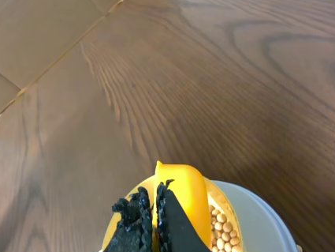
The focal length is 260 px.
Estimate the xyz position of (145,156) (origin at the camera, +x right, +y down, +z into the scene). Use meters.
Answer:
(-0.033, 0.043, 0.369)

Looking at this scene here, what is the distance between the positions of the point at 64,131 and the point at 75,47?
1.314ft

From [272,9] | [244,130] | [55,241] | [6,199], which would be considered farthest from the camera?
[6,199]

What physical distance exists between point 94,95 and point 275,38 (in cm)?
37.0

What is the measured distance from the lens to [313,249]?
0.706 feet

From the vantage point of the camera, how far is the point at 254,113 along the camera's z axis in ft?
1.038

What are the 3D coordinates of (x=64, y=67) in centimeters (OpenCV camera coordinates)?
(-32.1, -18.1, 76.5)

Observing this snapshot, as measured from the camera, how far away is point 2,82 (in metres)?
0.796

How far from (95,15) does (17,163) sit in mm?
521

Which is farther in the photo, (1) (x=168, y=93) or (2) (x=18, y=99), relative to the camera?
(2) (x=18, y=99)

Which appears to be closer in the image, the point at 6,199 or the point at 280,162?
the point at 280,162

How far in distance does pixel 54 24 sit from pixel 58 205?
23.76 inches

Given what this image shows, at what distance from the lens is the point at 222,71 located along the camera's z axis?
388mm

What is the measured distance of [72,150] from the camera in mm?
477

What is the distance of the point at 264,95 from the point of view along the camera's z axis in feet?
1.060

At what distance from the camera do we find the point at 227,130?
32.1 cm

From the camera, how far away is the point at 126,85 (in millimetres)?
508

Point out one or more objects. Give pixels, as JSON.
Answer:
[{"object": "scoop", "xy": [189, 201]}]
